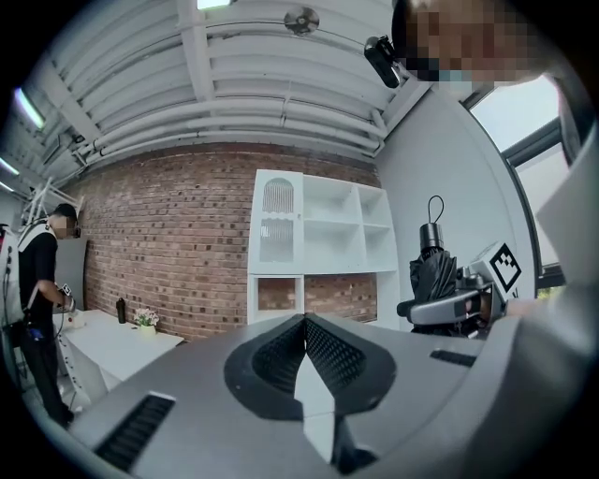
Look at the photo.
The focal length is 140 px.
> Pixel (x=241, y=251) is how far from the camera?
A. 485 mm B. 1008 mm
B
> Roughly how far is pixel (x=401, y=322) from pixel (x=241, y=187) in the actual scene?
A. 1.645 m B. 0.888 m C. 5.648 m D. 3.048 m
A
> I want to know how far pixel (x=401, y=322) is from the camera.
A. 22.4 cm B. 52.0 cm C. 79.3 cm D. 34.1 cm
C
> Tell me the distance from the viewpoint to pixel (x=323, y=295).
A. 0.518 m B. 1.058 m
B
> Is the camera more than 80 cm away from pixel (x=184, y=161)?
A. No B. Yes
B
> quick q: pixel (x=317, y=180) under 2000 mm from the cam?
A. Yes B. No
A
